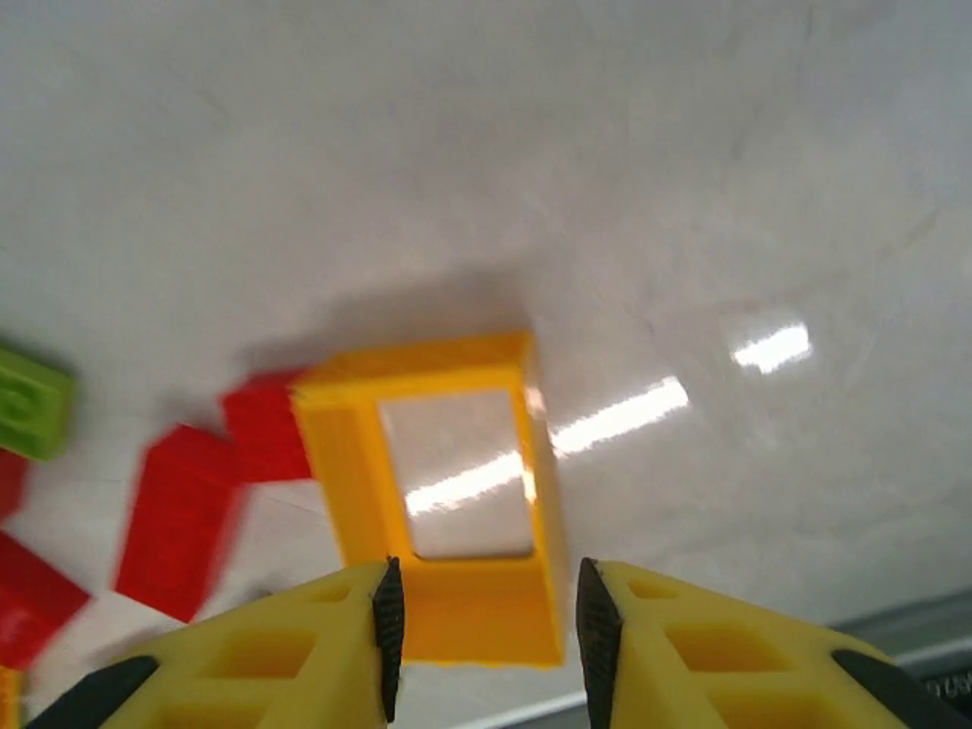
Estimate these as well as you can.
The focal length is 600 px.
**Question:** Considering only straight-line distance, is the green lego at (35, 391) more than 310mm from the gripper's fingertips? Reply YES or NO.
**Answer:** NO

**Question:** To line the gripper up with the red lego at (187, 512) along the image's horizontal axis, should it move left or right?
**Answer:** left

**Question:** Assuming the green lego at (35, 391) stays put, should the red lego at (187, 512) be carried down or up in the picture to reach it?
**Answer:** up

